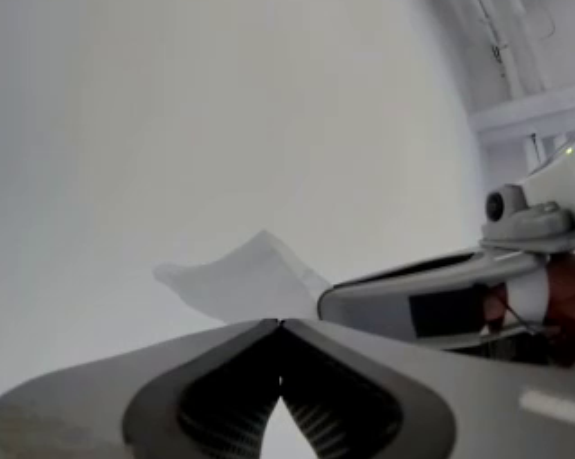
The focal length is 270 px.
Q: From where this photo was taken, how far away is the surface at 372,13, in meters?
A: 0.682 metres
Q: how far away is the surface at 474,184 from the camera in this shot
(in meters)
A: 1.282 metres
Q: I'd like the distance from the camera to the surface at 505,35. (in meters)
A: 1.234 metres
Q: Tell me the distance from the camera to the surface at 377,11. (in meters)
A: 0.708 metres
